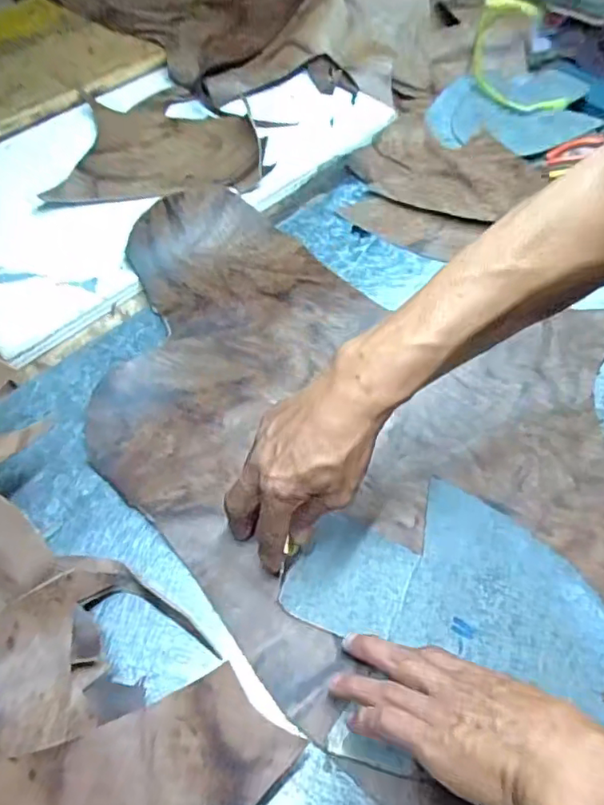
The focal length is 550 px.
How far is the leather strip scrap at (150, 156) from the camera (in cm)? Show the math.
Edge pixels: (38, 196), (261, 174)
Physical size ≈ 28.9 cm
Size in the image = √((261 − 38)² + (196 − 174)²) = 224 px
Distance from the camera = focal length × physical size ÷ size in the image = 550 × 28.9 ÷ 224 = 71.0 cm
